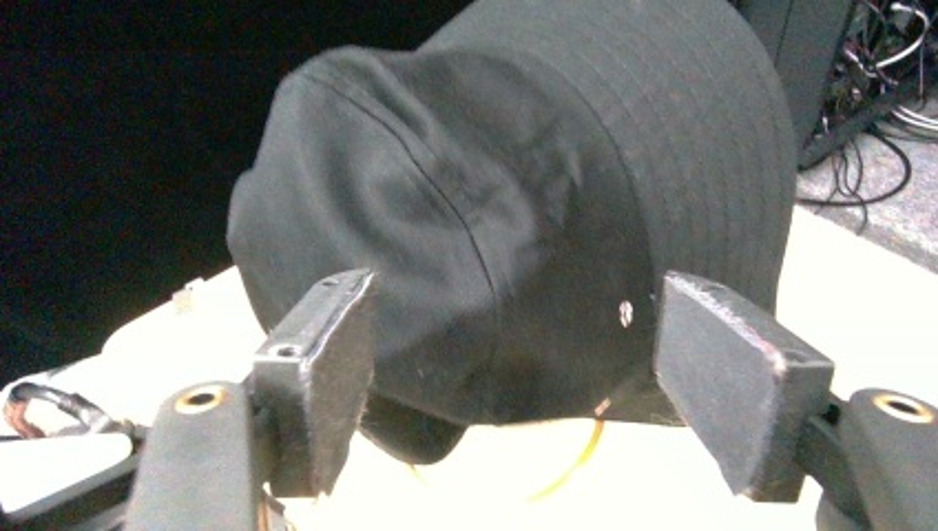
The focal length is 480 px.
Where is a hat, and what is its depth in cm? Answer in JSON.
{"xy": [518, 211], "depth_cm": 14.6}
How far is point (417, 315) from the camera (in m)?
0.14
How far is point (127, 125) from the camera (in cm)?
88.3
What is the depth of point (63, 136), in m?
0.85
